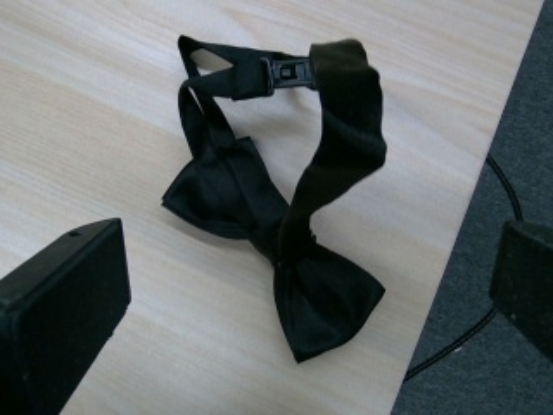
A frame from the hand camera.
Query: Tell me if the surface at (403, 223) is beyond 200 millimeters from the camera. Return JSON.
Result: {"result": false}
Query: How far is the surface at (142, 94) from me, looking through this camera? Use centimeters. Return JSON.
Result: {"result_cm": 18.4}
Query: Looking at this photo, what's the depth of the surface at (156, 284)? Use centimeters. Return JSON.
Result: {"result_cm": 17.0}
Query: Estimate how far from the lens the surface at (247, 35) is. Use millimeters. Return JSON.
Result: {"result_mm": 188}
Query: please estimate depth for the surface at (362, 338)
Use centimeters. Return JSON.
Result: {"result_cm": 16.5}
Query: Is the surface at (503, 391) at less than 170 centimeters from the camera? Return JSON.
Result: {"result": true}
